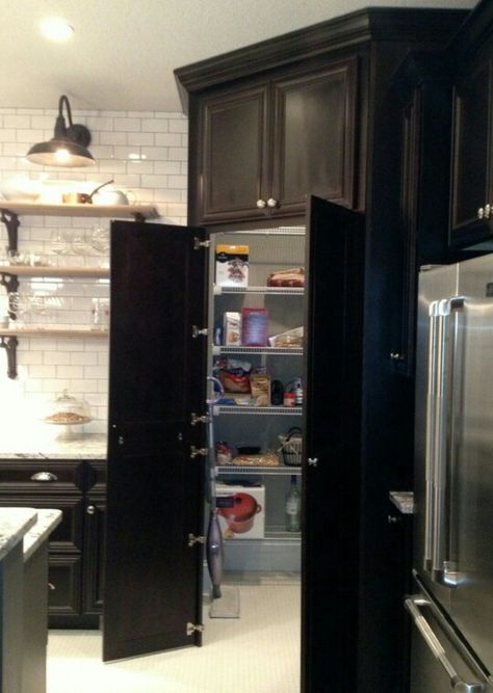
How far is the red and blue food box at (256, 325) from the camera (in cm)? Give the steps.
Edge pixels: (254, 308), (254, 346)
Actual size ~ 22.3 cm
Size in the image = 346 - 308 = 38 px
Focal length ~ 650 px
Depth = focal length * actual size / size in the image = 650 * 22.3 / 38 = 381.4 cm
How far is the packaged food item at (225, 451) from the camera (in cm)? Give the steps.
Edge pixels: (224, 441), (224, 465)
Actual size ~ 13.9 cm
Size in the image = 465 - 441 = 24 px
Depth = focal length * actual size / size in the image = 650 * 13.9 / 24 = 376.5 cm
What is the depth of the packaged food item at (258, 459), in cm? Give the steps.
Edge pixels: (233, 459), (279, 459)
Actual size ~ 26.6 cm
Size in the image = 279 - 233 = 46 px
Depth = focal length * actual size / size in the image = 650 * 26.6 / 46 = 375.9 cm
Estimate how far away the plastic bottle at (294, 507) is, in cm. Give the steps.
Edge pixels: (293, 475), (292, 532)
Actual size ~ 34.9 cm
Size in the image = sqrt((293 - 292)**2 + (532 - 475)**2) = 57 px
Depth = focal length * actual size / size in the image = 650 * 34.9 / 57 = 398.0 cm
